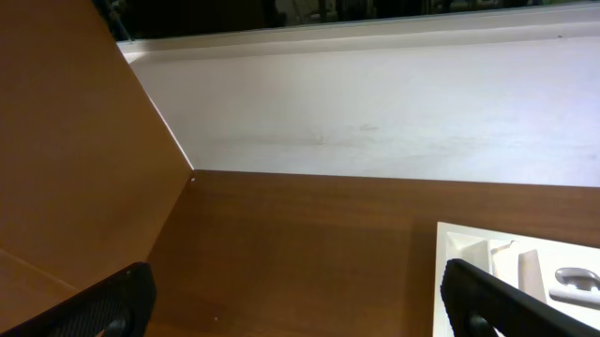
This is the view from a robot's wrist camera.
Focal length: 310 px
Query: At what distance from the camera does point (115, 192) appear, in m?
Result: 0.664m
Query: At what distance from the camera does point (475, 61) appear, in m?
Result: 0.525m
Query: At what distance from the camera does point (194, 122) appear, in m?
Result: 0.778m
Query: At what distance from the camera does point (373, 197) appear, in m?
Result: 0.764m
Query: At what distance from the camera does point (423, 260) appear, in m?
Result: 0.638m
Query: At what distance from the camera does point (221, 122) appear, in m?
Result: 0.757m
